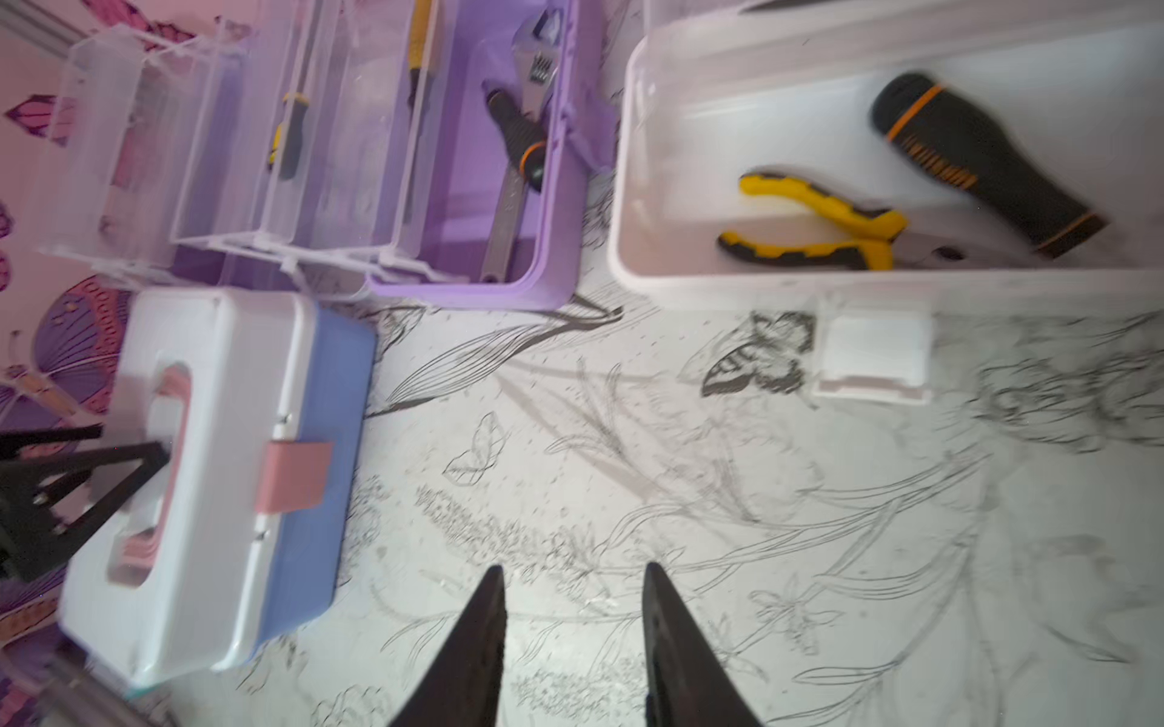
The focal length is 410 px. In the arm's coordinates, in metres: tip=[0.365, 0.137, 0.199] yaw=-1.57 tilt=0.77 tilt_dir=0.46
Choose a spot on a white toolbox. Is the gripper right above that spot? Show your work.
White toolbox: at (753, 89)
Where the gripper would land: (690, 501)
Offset right in the picture ≈ 0.057 m
Offset up in the picture ≈ 0.262 m
Picture right, in the arm's axes = (cos(yaw), sin(yaw)) = (cos(-1.57), sin(-1.57)) = (0.001, -1.000)
Picture up, in the arm's axes = (-sin(yaw), cos(yaw)) = (1.000, 0.001)
Move = offset right · picture right + offset up · picture up = 0.057 · (0.001, -1.000) + 0.262 · (1.000, 0.001) = (0.262, -0.057) m
New position = tip + move = (0.365, 0.137) + (0.262, -0.057) = (0.627, 0.080) m
Length of the move = √(0.262² + (-0.057)²) = 0.268 m
Lined up (within 0.02 m)? 0.268 ≥ 0.02, so no
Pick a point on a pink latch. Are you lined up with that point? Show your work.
Pink latch: at (293, 483)
Where the gripper would land: (690, 501)
Offset right in the picture ≈ -0.302 m
Offset up in the picture ≈ 0.003 m
Picture right, in the arm's axes = (cos(yaw), sin(yaw)) = (cos(-1.57), sin(-1.57)) = (0.001, -1.000)
Picture up, in the arm's axes = (-sin(yaw), cos(yaw)) = (1.000, 0.001)
Move = offset right · picture right + offset up · picture up = -0.302 · (0.001, -1.000) + 0.003 · (1.000, 0.001) = (0.003, 0.302) m
New position = tip + move = (0.365, 0.137) + (0.003, 0.302) = (0.368, 0.439) m
Length of the move = √(0.003² + 0.302²) = 0.302 m
Lined up (within 0.02 m)? 0.302 ≥ 0.02, so no
